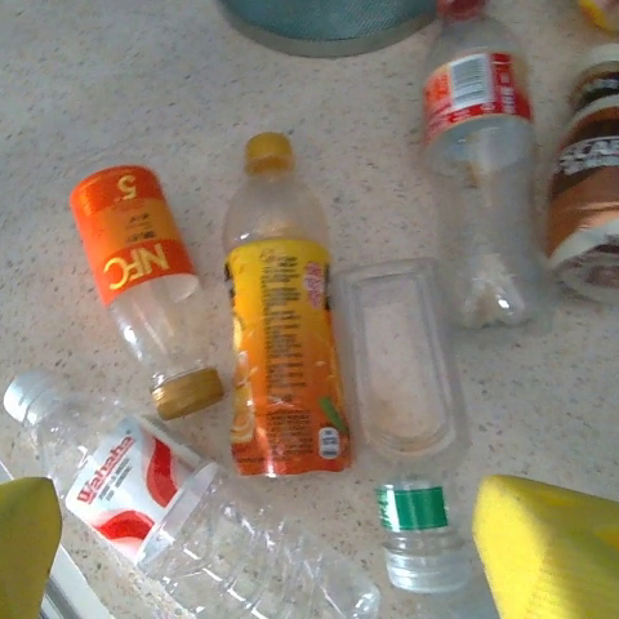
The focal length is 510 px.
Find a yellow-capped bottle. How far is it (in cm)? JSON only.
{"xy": [288, 431], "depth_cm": 24.3}
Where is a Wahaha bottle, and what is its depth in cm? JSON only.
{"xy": [194, 529], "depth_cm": 24.2}
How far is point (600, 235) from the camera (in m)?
0.253
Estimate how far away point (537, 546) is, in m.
0.074
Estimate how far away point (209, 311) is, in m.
0.330
